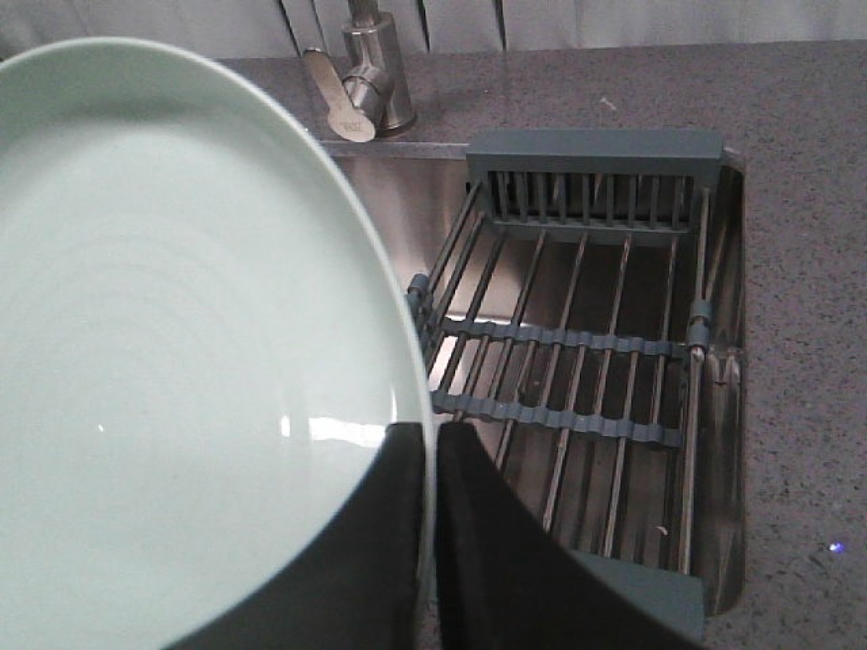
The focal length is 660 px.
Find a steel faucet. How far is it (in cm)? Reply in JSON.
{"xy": [369, 102], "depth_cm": 55.6}
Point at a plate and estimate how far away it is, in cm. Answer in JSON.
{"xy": [212, 362], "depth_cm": 15.7}
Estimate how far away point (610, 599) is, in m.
0.067
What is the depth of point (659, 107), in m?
0.549
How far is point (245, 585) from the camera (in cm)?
14.6
